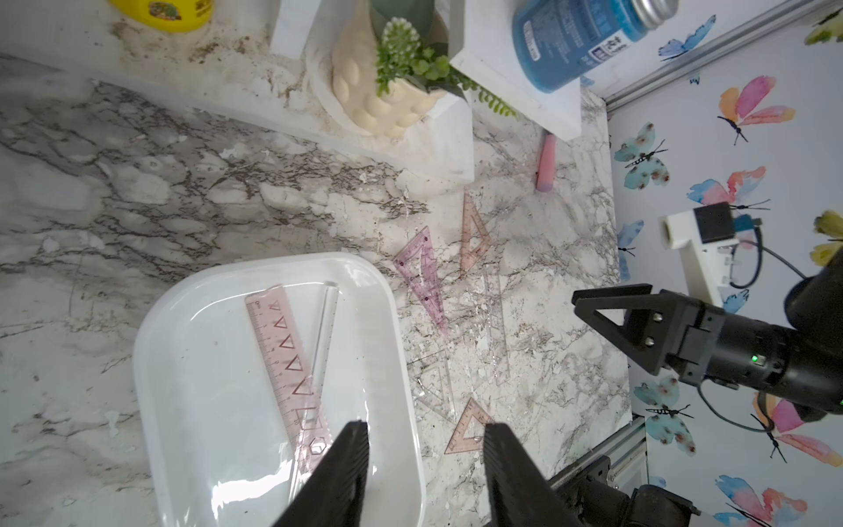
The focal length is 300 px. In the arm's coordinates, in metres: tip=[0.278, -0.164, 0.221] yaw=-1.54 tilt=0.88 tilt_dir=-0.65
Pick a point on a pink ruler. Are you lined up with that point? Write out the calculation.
Pink ruler: pixel (426, 286)
Spot straight below the gripper: (283, 366)
Gap right in the image ≈ 0.154 m
Gap up in the image ≈ 0.075 m
Image right, in the arm's axes = (cos(yaw), sin(yaw)) = (cos(-1.54), sin(-1.54)) = (0.031, -1.000)
Image up, in the arm's axes = (-sin(yaw), cos(yaw)) = (1.000, 0.031)
Move = gap right × image right + gap up × image up = 0.154 × (0.031, -1.000) + 0.075 × (1.000, 0.031) = (0.080, -0.152) m
Target = tip + move = (0.278, -0.164) + (0.080, -0.152) = (0.358, -0.316) m
Length of the move = √(0.080² + (-0.152)²) = 0.172 m
Lined up (within 0.02 m)? 0.172 ≥ 0.02, so no
